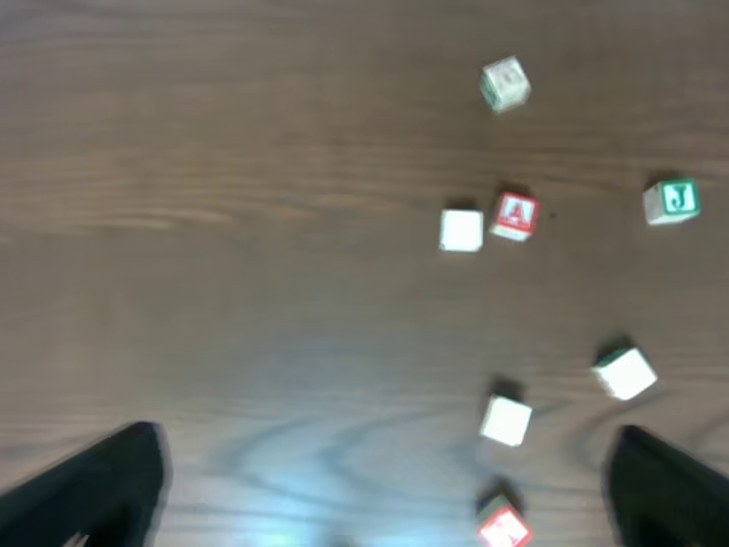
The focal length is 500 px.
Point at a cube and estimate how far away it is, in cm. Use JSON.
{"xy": [673, 205], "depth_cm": 41.1}
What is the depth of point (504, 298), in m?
0.44
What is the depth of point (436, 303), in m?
0.44
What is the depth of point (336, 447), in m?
0.43
